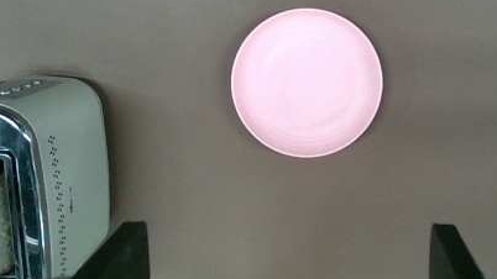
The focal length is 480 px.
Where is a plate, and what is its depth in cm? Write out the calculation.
Location: (308, 82)
Edge pixels: (254, 29), (360, 135)
Size in the image = √((360 − 254)² + (135 − 29)²) = 150 px
Actual size ≈ 20.2 cm
Depth = focal length × actual size / size in the image = 480 × 20.2 / 150 = 64.6 cm
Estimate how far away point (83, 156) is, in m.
0.596
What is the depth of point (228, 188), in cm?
68.6
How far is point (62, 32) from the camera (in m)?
0.647
